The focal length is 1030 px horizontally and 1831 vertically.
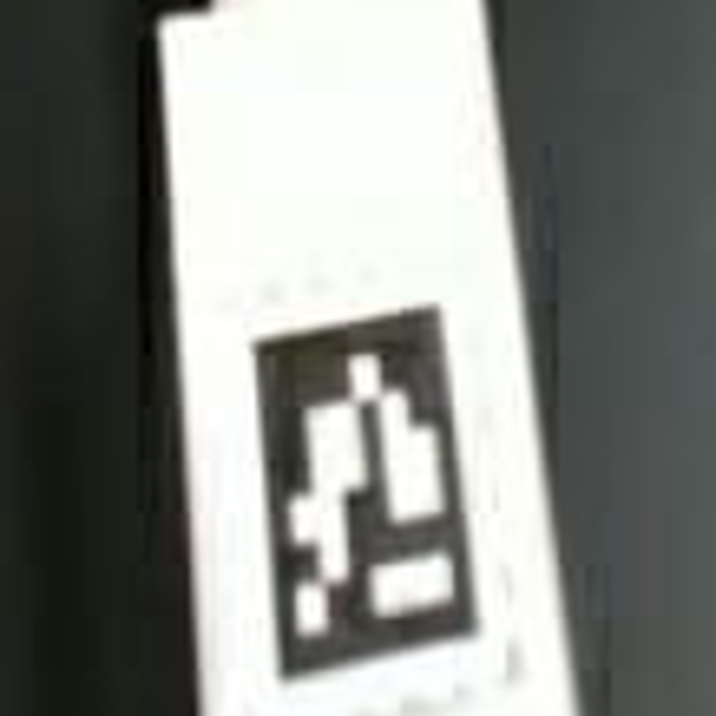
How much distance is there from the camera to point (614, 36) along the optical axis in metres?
0.155

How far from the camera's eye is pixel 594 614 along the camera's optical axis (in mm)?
136

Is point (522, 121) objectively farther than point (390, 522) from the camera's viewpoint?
Yes

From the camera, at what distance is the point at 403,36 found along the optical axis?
11.4 cm

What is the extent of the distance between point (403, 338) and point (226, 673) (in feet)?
0.087

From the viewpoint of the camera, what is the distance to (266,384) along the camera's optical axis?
0.105 m

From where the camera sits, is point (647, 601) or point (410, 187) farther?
point (647, 601)

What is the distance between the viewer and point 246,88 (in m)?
0.112

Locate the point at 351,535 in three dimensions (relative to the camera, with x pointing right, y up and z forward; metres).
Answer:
(-0.001, -0.010, 0.102)

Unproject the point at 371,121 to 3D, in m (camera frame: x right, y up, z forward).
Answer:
(0.001, 0.014, 0.112)

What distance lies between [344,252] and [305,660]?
0.081 feet

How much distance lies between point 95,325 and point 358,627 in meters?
0.056

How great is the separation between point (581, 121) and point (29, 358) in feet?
0.262

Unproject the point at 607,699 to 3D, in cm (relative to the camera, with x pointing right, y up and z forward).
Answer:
(3.2, -2.5, 13.4)

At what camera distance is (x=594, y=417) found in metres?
0.142

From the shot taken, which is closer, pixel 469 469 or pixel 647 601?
pixel 469 469

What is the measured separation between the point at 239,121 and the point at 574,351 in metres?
0.056

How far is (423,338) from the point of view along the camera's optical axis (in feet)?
0.351

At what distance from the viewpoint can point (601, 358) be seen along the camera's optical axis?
14.4 centimetres

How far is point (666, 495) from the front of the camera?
0.461 ft
